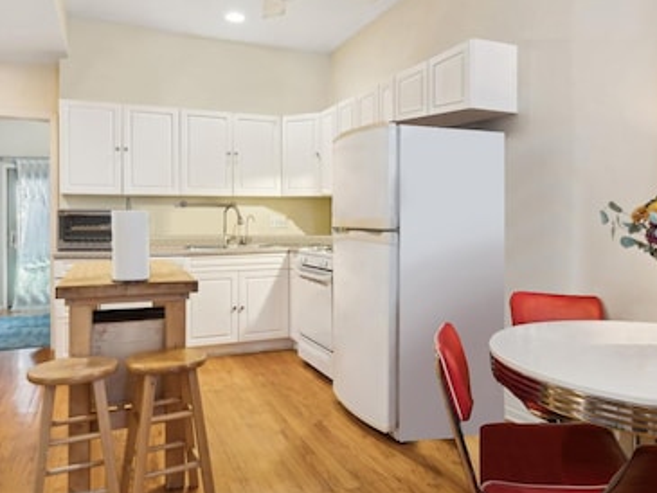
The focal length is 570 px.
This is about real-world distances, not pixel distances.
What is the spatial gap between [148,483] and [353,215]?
67.0 inches

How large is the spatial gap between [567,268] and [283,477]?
1.81 m

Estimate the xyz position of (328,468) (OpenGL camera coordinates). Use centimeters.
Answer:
(1, -107, -281)

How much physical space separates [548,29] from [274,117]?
9.94 ft

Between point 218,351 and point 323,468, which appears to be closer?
point 323,468

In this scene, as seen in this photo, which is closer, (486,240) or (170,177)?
(486,240)

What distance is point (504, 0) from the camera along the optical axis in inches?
135

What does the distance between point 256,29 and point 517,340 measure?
431 centimetres

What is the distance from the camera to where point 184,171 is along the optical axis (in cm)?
528

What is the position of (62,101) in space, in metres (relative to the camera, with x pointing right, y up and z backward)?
(-2.22, 1.22, -4.87)

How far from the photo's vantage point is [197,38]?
550 cm

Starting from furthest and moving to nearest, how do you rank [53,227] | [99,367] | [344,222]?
[53,227] → [344,222] → [99,367]

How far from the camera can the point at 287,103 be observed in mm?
5899

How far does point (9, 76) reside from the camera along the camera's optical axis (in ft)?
16.7

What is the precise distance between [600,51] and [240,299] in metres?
3.36

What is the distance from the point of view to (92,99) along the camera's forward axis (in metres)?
5.12

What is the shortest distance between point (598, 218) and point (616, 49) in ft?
2.76

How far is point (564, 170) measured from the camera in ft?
10.00

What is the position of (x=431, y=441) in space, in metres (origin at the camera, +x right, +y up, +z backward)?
(0.56, -1.06, -3.13)

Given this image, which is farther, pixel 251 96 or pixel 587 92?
pixel 251 96

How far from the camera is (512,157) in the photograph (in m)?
3.43

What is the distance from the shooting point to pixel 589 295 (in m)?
2.82

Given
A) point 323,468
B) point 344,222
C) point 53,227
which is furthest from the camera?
point 53,227
